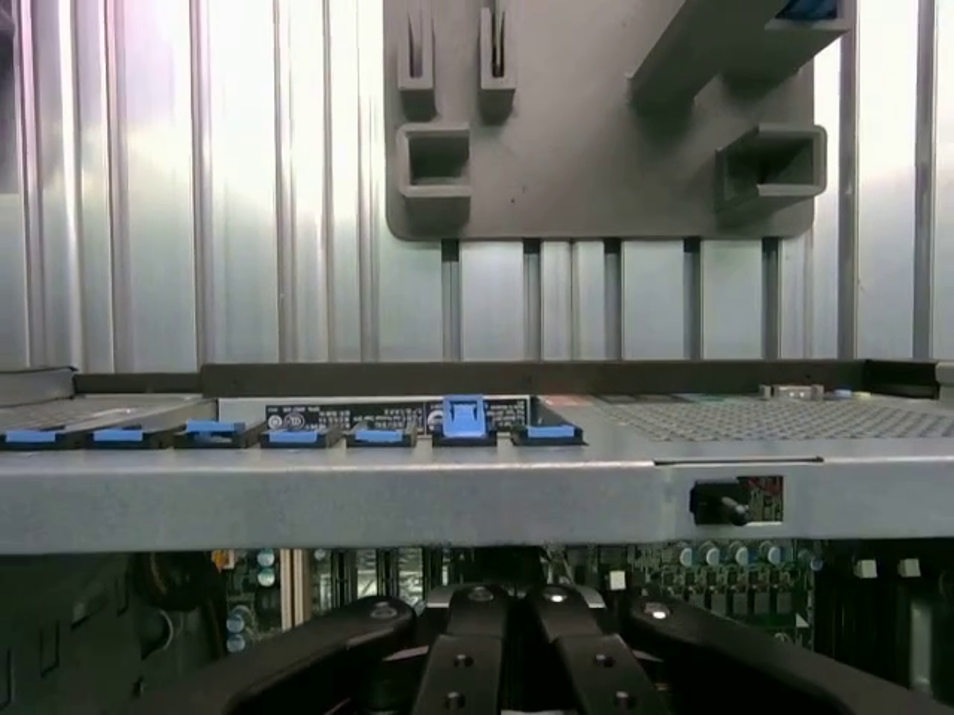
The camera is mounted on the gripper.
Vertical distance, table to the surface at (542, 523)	170 mm
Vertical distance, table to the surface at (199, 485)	170 mm
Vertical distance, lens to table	286 mm
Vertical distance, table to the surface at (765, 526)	169 mm
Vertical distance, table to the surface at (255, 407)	16 mm
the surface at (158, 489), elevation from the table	170 mm
